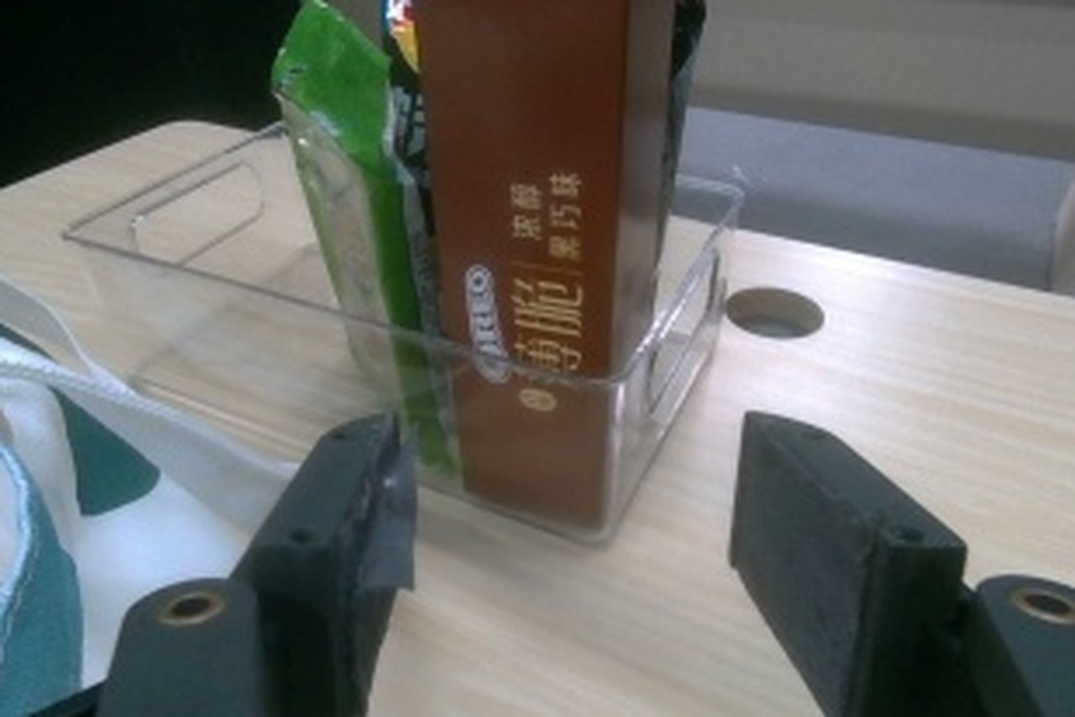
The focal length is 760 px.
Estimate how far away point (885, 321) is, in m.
0.381
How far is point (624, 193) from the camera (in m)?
0.194
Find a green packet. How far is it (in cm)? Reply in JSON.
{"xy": [328, 74], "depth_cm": 24.1}
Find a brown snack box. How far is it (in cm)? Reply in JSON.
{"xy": [544, 71], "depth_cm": 17.8}
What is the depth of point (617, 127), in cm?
18.0
